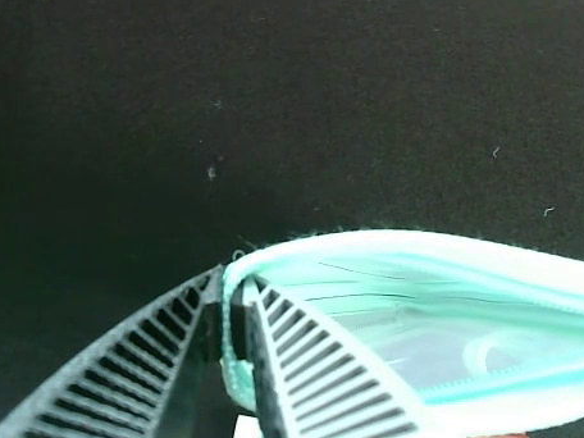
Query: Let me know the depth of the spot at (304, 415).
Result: 0.094 m
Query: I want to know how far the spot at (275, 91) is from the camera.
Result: 0.312 m
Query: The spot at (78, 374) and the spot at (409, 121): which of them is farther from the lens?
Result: the spot at (409, 121)
